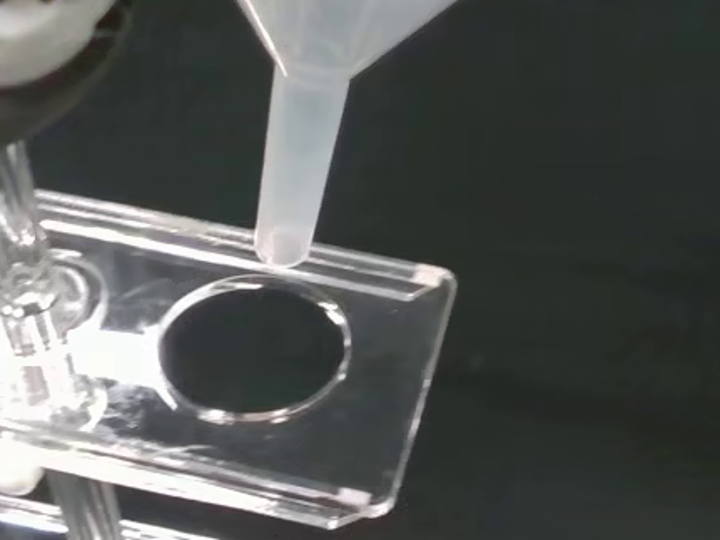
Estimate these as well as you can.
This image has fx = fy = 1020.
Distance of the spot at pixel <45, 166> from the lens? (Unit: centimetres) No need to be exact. About 59 centimetres from the camera.
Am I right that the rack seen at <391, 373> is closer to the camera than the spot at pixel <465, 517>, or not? Yes.
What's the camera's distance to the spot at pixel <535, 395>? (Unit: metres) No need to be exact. I'd say 0.47 metres.
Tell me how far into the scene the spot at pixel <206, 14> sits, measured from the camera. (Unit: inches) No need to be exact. I'd estimate 28 inches.
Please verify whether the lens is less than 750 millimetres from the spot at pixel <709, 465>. Yes.
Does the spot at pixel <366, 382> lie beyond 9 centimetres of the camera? Yes.
